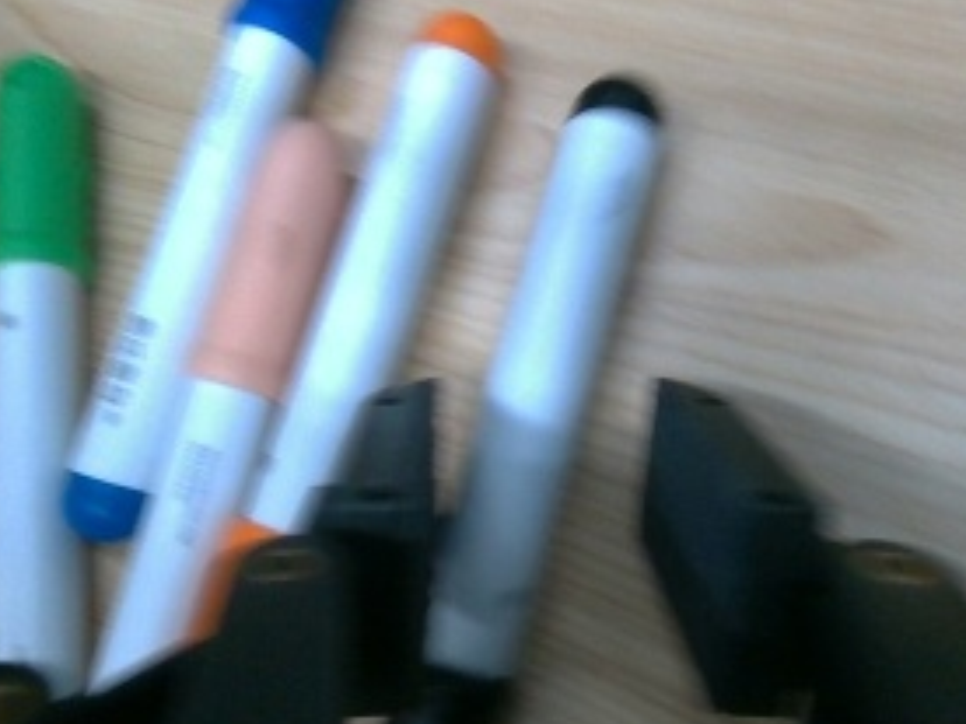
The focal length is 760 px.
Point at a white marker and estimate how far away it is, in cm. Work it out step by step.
Position in the image: (544, 368)
Opposite edges: (459, 668), (628, 83)
Span in the image = √((628 - 459)² + (668 - 83)²) = 609 px
True span ≈ 8.8 cm
Distance from the camera = focal length × true span / span in the image = 760 × 8.8 / 609 = 11.0 cm
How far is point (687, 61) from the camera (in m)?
0.126
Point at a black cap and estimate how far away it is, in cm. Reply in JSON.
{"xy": [614, 89], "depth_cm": 11.4}
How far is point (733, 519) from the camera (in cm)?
6.9
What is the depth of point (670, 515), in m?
0.084
